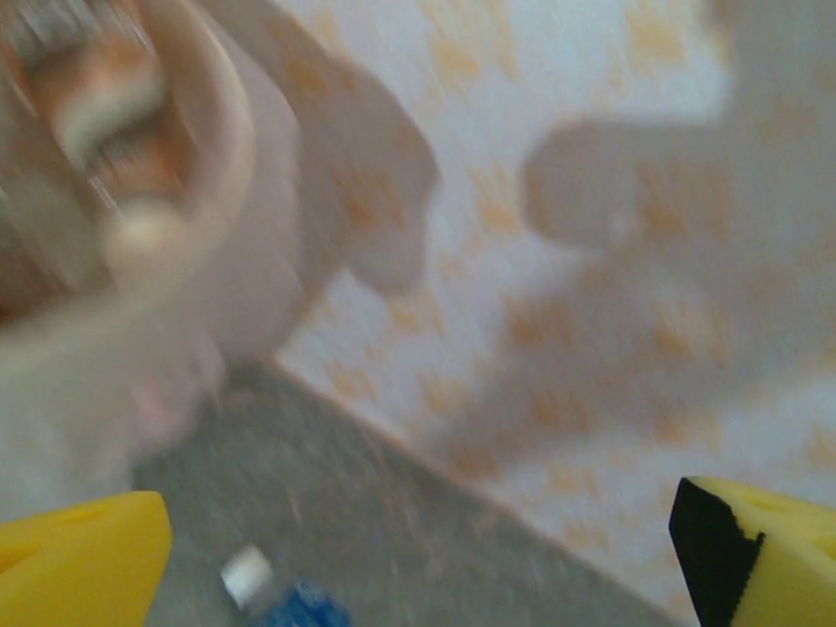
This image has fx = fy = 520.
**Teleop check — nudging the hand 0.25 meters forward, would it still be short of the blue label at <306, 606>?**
no

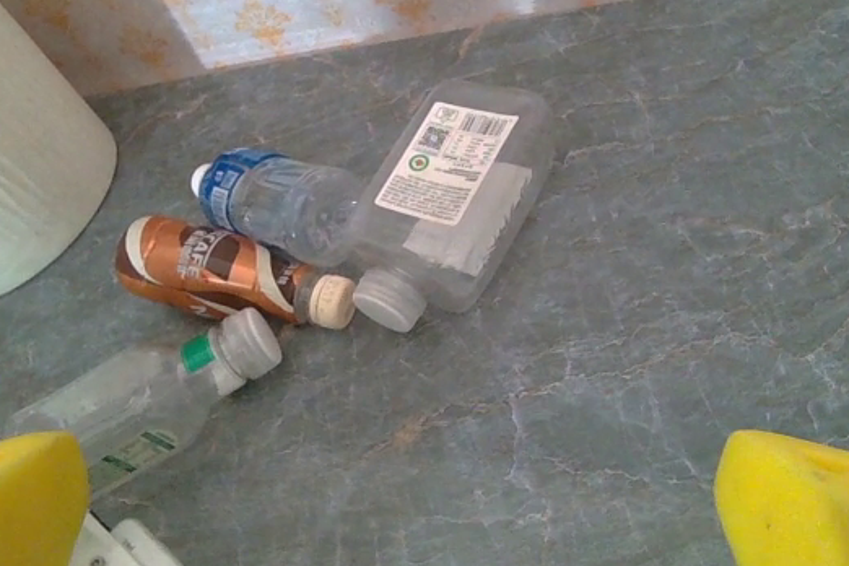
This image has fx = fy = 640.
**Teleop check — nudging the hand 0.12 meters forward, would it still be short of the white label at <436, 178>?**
yes

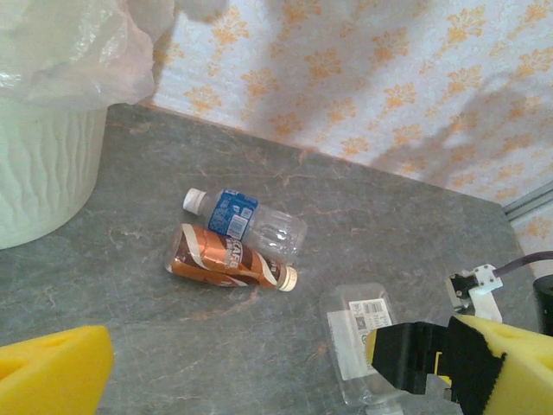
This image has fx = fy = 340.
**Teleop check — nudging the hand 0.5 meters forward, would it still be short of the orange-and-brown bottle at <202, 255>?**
no

